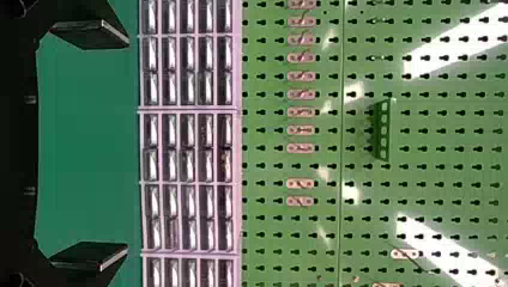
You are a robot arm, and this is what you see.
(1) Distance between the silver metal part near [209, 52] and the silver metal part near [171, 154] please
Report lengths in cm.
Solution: 24.2 cm
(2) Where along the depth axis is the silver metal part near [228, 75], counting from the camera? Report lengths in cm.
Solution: 56.7 cm
